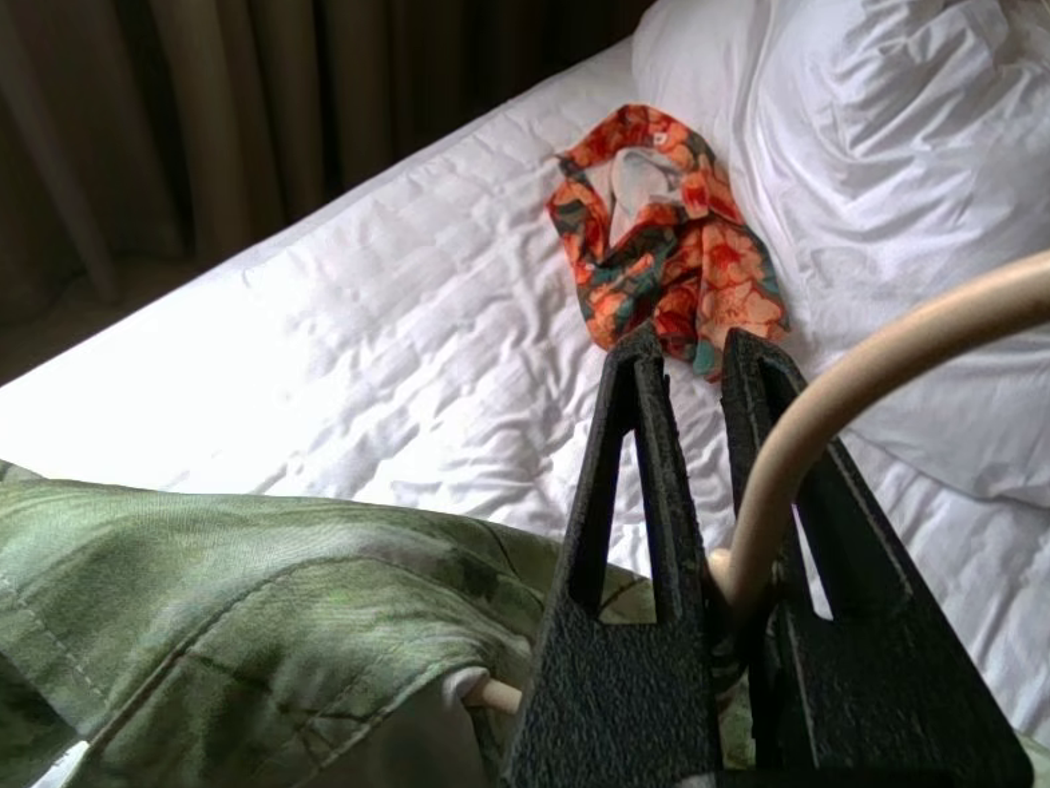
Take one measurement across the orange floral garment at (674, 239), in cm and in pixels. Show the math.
Actual size ≈ 22.5 cm
Edges: (578, 290), (735, 207)
Size in pixels = √((735 - 578)² + (290 - 207)²) = 178 px
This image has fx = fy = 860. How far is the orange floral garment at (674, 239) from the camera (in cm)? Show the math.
Depth = focal length · actual size / size in pixels = 860 · 22.5 / 178 = 108.7 cm
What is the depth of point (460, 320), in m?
1.046
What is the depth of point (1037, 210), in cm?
91.1
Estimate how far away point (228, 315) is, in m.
0.987
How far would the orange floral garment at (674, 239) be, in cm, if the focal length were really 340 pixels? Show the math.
Depth = focal length · actual size / size in pixels = 340 · 22.5 / 178 = 43.0 cm
